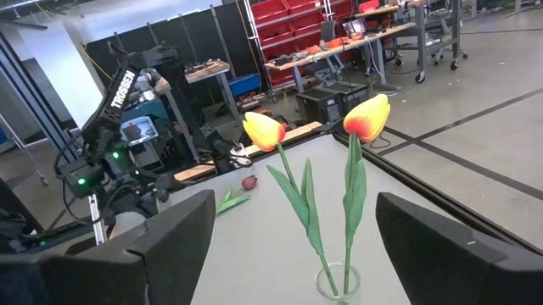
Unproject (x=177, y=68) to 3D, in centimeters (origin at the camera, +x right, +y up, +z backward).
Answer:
(-24.8, 22.4, -71.3)

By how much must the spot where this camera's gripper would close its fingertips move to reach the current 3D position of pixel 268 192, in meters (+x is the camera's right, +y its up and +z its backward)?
(-0.022, -0.083, -0.609)

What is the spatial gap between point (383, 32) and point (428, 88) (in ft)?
2.821

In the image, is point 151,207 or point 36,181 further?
point 36,181

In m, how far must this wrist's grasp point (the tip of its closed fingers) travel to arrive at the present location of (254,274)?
0.436

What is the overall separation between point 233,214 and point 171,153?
2.414 m

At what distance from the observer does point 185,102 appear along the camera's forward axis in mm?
762

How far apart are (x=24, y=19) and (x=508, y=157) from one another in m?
5.696

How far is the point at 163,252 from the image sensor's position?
6.6cm

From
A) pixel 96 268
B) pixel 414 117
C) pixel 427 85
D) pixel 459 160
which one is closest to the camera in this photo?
pixel 96 268

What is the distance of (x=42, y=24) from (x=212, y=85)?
264.2 centimetres

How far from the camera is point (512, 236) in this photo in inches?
15.75

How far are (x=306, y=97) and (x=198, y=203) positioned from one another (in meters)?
2.594

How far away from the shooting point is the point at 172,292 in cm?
7.1

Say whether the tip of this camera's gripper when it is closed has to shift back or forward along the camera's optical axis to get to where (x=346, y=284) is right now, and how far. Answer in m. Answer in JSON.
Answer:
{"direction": "forward", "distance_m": 0.175}

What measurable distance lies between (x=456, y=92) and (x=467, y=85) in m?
0.207

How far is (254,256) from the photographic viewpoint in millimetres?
532

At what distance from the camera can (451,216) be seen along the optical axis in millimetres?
481

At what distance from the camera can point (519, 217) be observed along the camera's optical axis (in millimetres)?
1399

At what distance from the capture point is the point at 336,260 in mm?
472

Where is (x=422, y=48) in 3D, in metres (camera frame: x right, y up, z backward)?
(1.875, 1.315, -3.398)

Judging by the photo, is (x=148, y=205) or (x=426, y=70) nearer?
(x=148, y=205)

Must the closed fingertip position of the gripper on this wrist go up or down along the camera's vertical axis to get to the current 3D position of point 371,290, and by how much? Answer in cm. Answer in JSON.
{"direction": "down", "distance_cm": 18.6}

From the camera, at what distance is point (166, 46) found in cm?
69.6

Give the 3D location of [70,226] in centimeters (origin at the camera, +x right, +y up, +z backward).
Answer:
(-61.1, -22.1, -82.1)

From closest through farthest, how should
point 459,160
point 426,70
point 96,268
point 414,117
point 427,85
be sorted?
point 96,268
point 459,160
point 414,117
point 427,85
point 426,70

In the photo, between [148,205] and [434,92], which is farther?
[434,92]
